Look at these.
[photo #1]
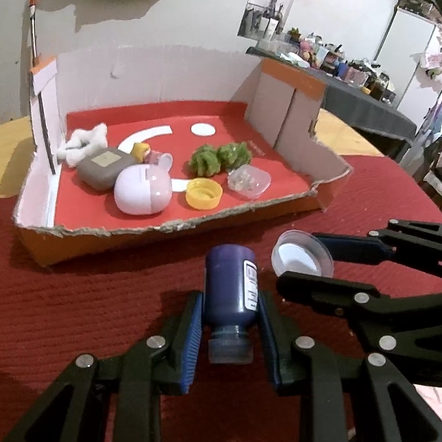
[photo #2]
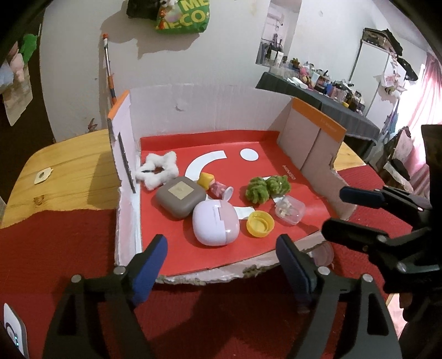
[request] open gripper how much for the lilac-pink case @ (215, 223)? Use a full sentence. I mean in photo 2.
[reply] The span of the lilac-pink case @ (215, 223) from edge to edge is 4.5 cm.
